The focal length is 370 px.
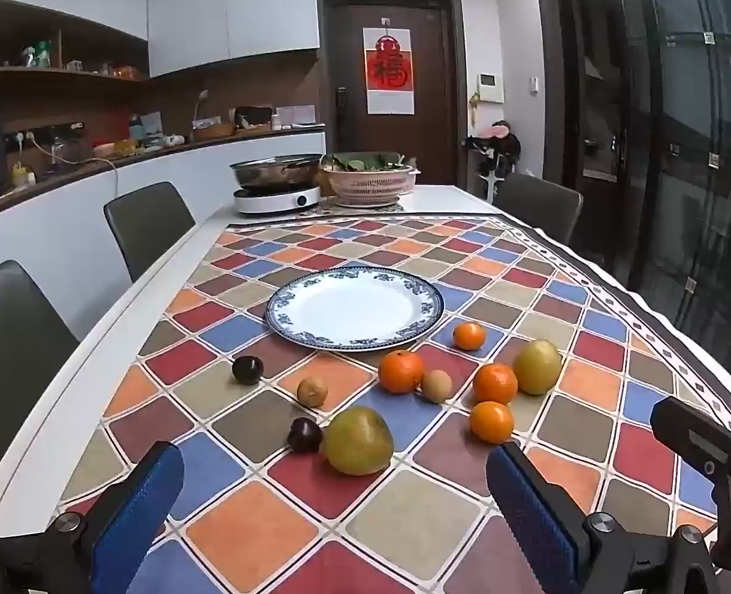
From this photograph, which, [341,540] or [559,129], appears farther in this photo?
[559,129]

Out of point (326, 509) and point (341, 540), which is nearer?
point (341, 540)

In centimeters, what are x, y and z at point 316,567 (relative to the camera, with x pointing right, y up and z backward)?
(-2.7, -16.0, -17.5)

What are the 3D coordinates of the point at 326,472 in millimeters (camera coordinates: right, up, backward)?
(-27, -126, -243)

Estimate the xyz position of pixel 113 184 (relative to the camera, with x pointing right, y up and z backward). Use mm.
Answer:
(-1007, 497, -1201)

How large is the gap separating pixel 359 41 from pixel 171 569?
279.5cm

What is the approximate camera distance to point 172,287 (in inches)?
21.89

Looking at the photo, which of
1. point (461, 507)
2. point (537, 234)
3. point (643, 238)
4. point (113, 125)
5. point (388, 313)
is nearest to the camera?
point (461, 507)

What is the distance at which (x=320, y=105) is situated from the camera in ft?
7.008

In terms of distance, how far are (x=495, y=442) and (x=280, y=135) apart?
207.8cm

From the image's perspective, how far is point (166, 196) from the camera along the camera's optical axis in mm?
1031

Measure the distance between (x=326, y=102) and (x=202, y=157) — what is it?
2.799 ft

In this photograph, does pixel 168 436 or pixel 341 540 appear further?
pixel 168 436

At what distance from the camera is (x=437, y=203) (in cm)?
107.4

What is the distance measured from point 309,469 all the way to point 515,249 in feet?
1.987

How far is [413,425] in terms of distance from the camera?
0.938 ft

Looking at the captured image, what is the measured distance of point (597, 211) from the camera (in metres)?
1.953

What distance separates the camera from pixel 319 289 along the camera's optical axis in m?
0.511

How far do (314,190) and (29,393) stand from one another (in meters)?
0.887

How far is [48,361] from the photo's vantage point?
600mm

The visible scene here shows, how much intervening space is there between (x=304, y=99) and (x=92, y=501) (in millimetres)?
2394

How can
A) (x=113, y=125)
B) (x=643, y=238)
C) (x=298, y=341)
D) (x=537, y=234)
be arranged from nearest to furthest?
1. (x=298, y=341)
2. (x=537, y=234)
3. (x=643, y=238)
4. (x=113, y=125)

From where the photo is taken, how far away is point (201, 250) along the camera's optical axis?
2.386ft
